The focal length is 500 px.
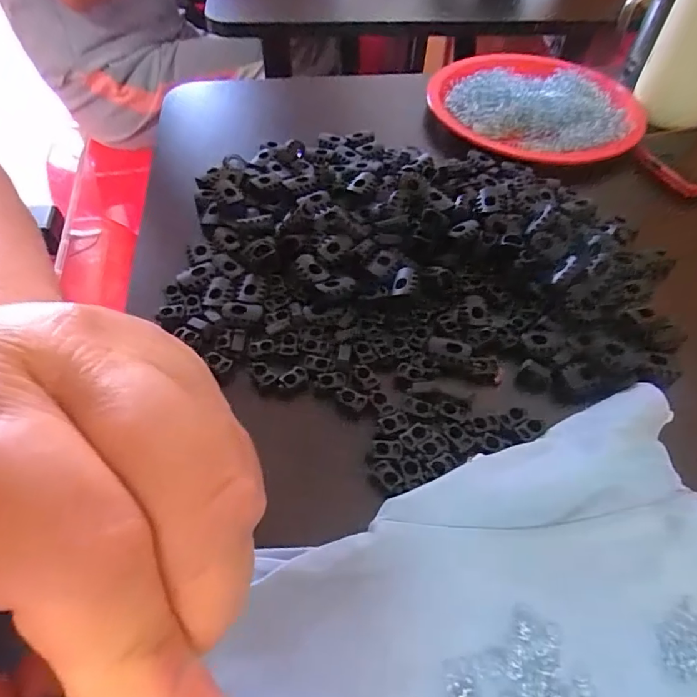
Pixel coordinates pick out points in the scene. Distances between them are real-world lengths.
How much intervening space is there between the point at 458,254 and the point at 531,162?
11.1cm

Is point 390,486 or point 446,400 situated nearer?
point 390,486

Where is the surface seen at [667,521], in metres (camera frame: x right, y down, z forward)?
(0.126, 0.068, 0.196)

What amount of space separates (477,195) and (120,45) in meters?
0.677

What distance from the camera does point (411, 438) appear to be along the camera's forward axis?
21.9cm

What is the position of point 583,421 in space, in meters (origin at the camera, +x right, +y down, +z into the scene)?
(0.105, 0.032, 0.222)

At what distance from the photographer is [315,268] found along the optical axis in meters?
0.267

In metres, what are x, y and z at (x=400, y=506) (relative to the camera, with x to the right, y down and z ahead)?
(0.021, 0.064, 0.200)

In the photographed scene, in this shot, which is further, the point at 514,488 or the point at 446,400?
the point at 446,400

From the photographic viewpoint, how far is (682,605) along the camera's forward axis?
0.182 m

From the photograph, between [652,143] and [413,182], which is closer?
[413,182]

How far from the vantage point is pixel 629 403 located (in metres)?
0.217

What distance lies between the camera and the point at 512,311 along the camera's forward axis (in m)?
0.260

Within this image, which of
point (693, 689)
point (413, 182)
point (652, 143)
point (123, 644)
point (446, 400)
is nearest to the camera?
point (123, 644)

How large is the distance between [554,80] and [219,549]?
0.416 metres

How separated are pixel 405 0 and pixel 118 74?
0.447 meters

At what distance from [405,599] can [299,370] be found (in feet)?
0.359

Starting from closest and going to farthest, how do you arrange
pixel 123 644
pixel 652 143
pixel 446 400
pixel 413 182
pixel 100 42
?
1. pixel 123 644
2. pixel 446 400
3. pixel 413 182
4. pixel 652 143
5. pixel 100 42

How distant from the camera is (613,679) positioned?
0.171m

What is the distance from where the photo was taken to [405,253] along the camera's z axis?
27.3cm

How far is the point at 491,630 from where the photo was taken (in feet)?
0.591

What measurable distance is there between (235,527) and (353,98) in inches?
18.39

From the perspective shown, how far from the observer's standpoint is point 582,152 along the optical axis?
1.114 feet
